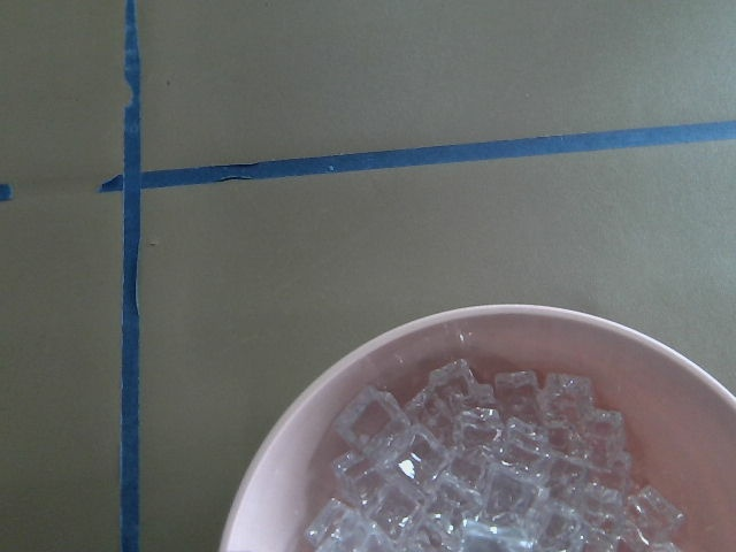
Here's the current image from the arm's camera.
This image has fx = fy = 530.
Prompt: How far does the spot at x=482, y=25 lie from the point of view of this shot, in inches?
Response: ~12.2in

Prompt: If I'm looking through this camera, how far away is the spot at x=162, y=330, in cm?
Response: ~29.2cm

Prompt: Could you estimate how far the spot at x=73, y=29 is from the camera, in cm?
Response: ~32.2cm

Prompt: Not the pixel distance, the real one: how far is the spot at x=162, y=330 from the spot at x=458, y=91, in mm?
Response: ~213mm

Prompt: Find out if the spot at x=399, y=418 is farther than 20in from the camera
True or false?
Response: false

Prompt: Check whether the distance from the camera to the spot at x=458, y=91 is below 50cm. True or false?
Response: true

